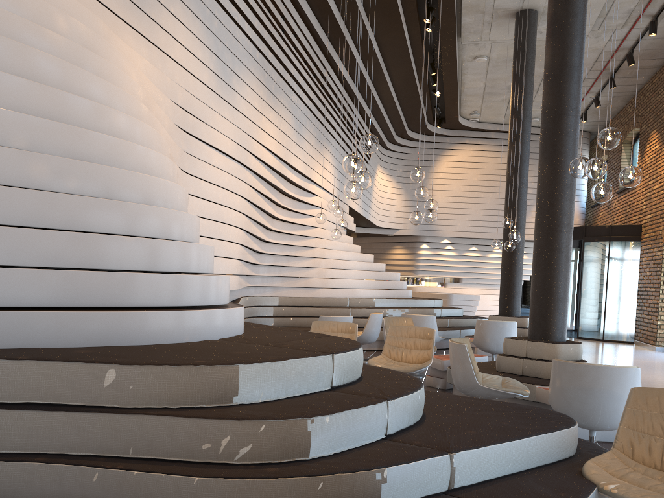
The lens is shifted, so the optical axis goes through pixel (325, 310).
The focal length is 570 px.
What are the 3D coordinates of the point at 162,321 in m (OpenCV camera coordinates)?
(-0.79, 0.05, 2.77)

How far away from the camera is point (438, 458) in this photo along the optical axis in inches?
93.4

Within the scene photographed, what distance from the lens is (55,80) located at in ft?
9.56

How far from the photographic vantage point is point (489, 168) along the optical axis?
1783 centimetres

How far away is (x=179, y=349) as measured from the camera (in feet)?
8.50

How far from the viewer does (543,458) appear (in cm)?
281

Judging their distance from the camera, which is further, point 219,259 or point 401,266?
point 401,266

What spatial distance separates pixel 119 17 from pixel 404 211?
47.3ft

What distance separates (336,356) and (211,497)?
3.13 ft

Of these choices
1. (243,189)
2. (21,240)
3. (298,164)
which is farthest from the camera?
(298,164)

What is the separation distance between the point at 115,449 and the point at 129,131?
1.96 m

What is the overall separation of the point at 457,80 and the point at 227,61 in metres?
8.81

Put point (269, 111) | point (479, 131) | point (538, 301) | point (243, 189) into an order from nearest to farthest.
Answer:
point (538, 301)
point (243, 189)
point (269, 111)
point (479, 131)

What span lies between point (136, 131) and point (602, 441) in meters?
4.26

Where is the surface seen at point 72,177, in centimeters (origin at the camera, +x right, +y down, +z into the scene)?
(-123, -65, 279)

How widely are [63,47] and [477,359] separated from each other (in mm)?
5513

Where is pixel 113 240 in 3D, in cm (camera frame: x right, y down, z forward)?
(-104, -35, 282)

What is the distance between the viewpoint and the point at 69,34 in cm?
325

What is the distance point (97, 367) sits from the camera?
2.19 meters

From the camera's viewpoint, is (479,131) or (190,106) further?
(479,131)

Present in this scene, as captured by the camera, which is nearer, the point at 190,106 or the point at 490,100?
the point at 190,106

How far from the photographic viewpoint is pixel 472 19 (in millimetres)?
10295

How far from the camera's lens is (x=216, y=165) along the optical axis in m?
5.81
